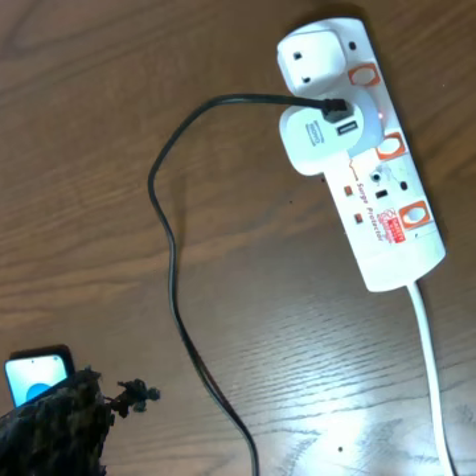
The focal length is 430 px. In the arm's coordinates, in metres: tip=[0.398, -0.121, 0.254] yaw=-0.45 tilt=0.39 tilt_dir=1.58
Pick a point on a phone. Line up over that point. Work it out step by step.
Phone: at (37, 368)
Spot straight below the gripper: (361, 257)
Offset right in the image: about -0.318 m
Offset up in the image: about -0.124 m
Image right, in the arm's axes = (cos(yaw), sin(yaw)) = (cos(-0.45), sin(-0.45)) = (0.900, -0.435)
Image up, in the arm's axes = (-sin(yaw), cos(yaw)) = (0.435, 0.900)
Move = offset right * image right + offset up * image up = -0.318 * (0.900, -0.435) + (-0.124) * (0.435, 0.900) = (-0.340, 0.027) m
Target = tip + move = (0.398, -0.121) + (-0.340, 0.027) = (0.058, -0.094) m
Length of the move = sqrt((-0.340)^2 + 0.027^2) = 0.341 m
Lined up before moving (within 0.02 m)? 0.341 >= 0.02, so no
